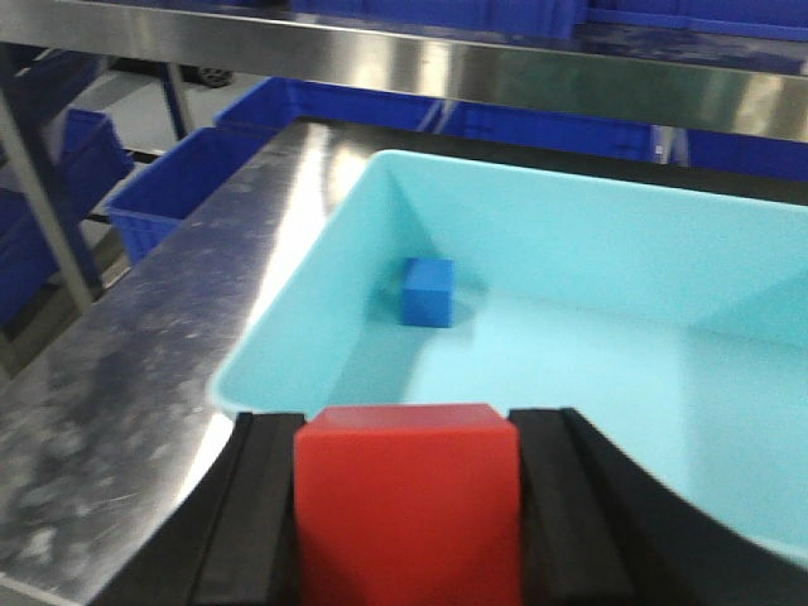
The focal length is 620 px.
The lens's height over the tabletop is 0.298 metres.
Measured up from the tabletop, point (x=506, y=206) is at 0.078 metres.
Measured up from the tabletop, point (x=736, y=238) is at 0.077 metres.
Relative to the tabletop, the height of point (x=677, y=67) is 0.101 metres.
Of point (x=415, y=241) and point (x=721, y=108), point (x=721, y=108) is higher.
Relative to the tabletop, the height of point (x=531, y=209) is 0.078 metres.
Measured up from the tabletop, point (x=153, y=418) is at 0.000 metres.
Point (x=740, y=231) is 0.082 metres above the tabletop.
